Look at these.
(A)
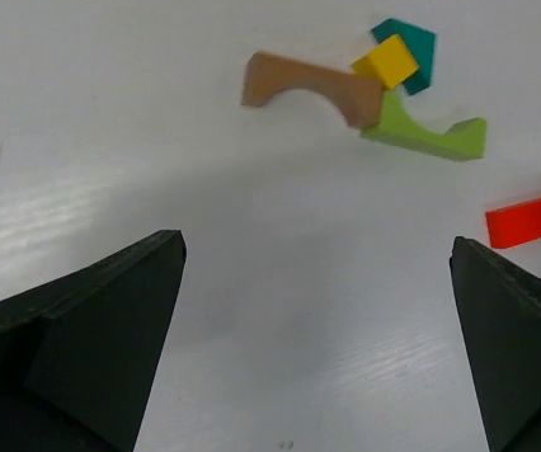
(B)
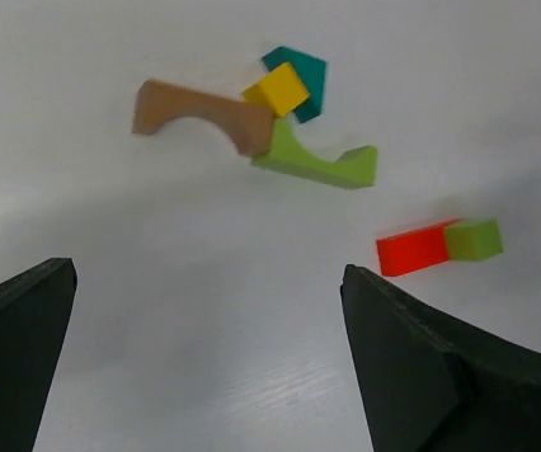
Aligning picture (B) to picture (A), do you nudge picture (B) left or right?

right

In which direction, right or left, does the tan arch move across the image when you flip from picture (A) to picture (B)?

left

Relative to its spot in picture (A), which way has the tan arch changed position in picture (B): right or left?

left

